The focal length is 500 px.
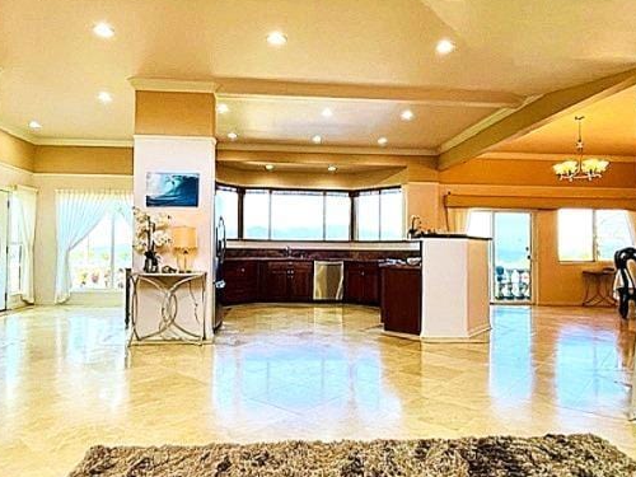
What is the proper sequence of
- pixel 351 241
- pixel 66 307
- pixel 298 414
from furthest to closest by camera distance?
pixel 351 241
pixel 66 307
pixel 298 414

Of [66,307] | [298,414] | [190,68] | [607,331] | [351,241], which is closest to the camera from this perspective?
[298,414]

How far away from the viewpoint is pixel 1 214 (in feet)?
26.6

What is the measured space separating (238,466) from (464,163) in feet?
26.3

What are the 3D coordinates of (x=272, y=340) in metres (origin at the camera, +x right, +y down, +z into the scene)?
(-0.54, 1.21, 5.99)

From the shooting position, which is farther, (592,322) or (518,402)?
(592,322)

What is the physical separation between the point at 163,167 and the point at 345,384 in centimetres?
319

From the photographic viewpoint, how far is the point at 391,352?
5.31 metres

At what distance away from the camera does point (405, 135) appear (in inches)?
332

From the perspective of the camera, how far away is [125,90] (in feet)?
20.0

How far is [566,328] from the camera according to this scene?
7132 millimetres

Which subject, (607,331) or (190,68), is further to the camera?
(607,331)

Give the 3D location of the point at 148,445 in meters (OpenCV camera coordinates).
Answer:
(-0.92, 1.12, 2.71)

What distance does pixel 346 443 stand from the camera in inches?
109

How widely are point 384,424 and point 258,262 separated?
7.05 m

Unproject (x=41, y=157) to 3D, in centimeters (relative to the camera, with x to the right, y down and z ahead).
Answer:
(-501, -147, 899)

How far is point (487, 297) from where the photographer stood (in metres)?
6.81

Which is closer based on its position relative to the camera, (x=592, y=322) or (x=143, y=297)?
(x=143, y=297)

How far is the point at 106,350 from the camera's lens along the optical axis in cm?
524

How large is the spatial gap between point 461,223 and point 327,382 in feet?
21.4

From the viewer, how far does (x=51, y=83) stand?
585cm

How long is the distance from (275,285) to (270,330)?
10.6ft

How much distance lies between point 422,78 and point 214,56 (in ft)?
7.35
